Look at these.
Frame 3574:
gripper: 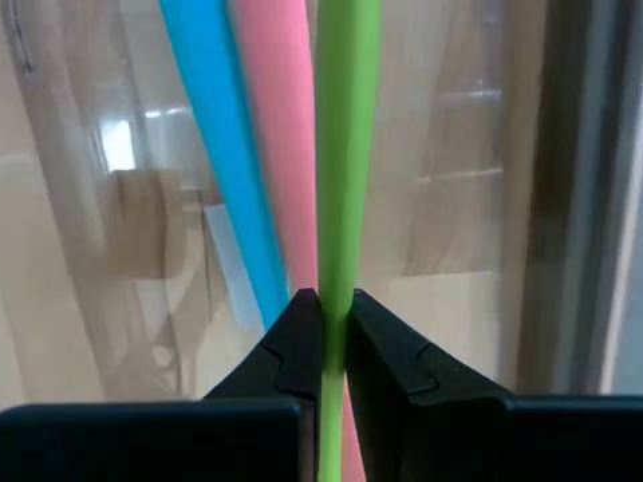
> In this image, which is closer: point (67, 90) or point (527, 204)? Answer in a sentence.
Of point (67, 90) and point (527, 204), nearest the camera position is point (67, 90).
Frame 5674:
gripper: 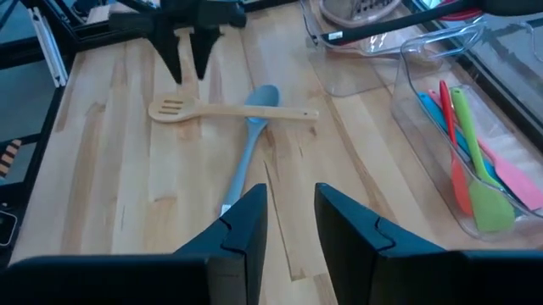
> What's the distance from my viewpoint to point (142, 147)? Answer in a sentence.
The depth of point (142, 147) is 44.6 cm.
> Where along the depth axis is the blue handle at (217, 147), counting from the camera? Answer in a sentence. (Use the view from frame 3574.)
Judging by eye, the blue handle at (217, 147) is 13.0 cm from the camera.
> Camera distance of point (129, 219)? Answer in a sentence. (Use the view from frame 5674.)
Point (129, 219) sits 37.8 cm from the camera.
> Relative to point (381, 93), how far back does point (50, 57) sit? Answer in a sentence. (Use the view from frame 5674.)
The additional distance from the camera to point (50, 57), beyond point (381, 93), is 9.9 cm.
